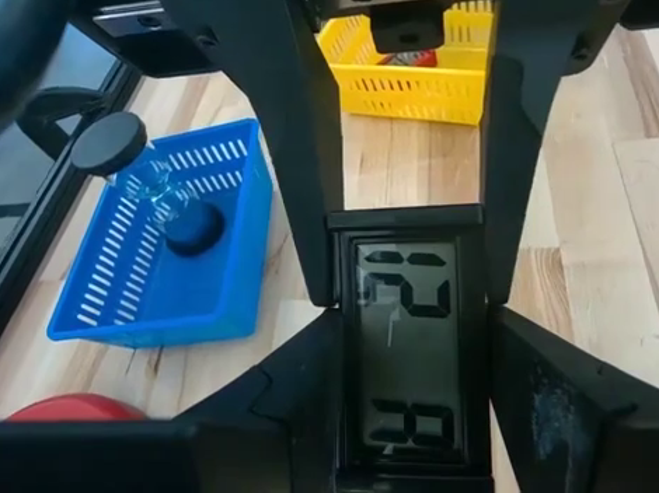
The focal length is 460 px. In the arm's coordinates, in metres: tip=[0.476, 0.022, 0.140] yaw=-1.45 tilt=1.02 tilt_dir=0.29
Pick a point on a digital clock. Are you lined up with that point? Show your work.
Digital clock: pixel (405, 356)
Going straight down, the gripper lands at: (418, 324)
Offset right in the image ≈ -0.002 m
Offset up in the image ≈ -0.012 m
Image right, in the arm's axes = (cos(yaw), sin(yaw)) = (cos(-1.45), sin(-1.45)) = (0.121, -0.993)
Image up, in the arm's axes = (-sin(yaw), cos(yaw)) = (0.993, 0.121)
Move = offset right × image right + offset up × image up = -0.002 × (0.121, -0.993) + (-0.012) × (0.993, 0.121) = (-0.012, 0.001) m
Goal = tip + move = (0.476, 0.022) + (-0.012, 0.001) = (0.464, 0.023) m
Distance to move = √((-0.012)² + 0.001²) = 0.012 m
Lined up (within 0.02 m)? 0.012 < 0.02, so yes
